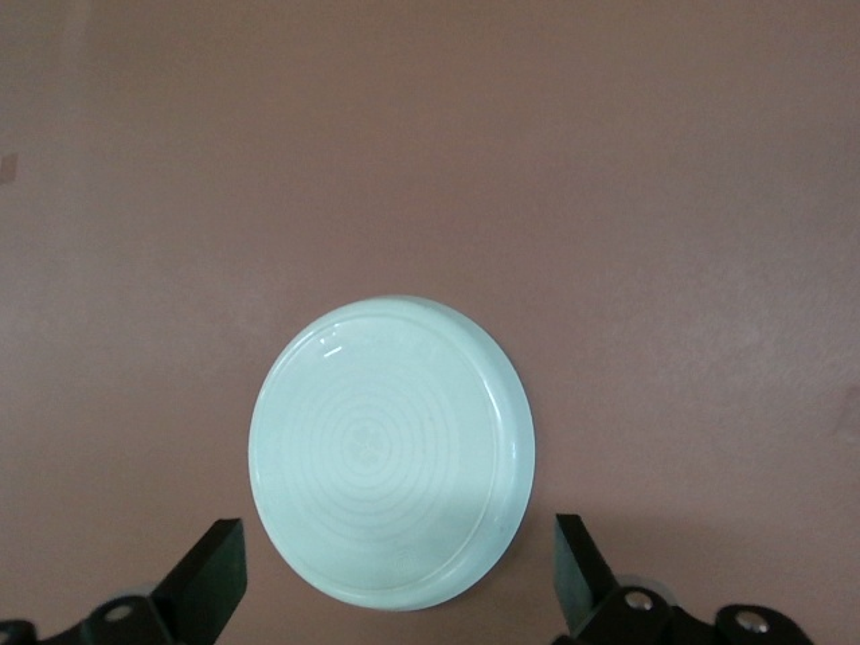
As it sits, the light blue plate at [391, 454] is 2.9 centimeters tall.
